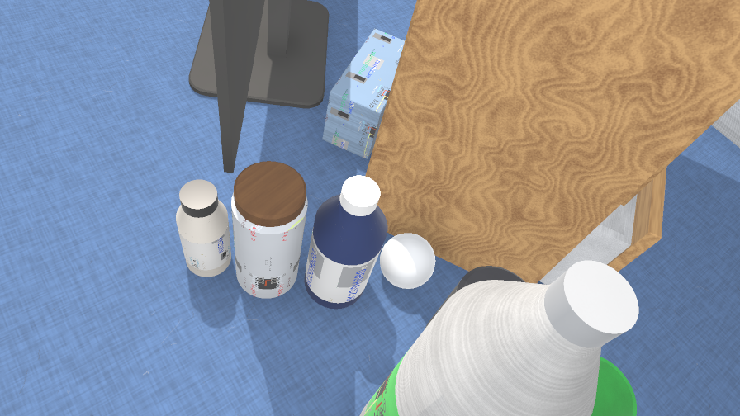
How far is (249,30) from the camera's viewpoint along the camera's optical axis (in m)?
0.452

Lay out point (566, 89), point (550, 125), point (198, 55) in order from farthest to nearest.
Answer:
point (198, 55), point (550, 125), point (566, 89)

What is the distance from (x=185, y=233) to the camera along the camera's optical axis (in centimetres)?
42.8

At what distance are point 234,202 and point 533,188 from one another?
0.808 ft

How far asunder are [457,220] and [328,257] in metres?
0.147

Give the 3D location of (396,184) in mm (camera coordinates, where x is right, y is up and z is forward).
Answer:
(26, 23, 492)

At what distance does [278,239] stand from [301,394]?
0.497ft

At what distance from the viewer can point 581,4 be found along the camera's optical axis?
11.82 inches

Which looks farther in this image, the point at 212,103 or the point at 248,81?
the point at 212,103

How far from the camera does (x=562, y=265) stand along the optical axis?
51.2 cm

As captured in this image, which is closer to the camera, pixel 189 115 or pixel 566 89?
pixel 566 89

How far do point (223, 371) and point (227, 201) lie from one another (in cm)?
18.3

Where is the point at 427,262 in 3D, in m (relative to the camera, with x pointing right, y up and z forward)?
(0.056, -0.054, 0.489)

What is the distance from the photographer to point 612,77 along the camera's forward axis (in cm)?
32.5

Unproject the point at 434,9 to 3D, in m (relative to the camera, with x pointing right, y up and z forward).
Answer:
(0.044, 0.135, 0.341)

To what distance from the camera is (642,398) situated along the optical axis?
1.661ft

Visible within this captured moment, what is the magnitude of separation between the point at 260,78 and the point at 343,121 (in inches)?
5.66

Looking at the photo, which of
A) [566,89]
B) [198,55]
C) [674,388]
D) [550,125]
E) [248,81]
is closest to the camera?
[566,89]

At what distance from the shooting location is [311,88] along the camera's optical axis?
2.133ft

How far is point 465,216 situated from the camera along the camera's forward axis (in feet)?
1.595

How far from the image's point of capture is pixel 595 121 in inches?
13.94

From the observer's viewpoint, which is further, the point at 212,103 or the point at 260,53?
the point at 260,53

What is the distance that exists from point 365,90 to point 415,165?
14.6 cm
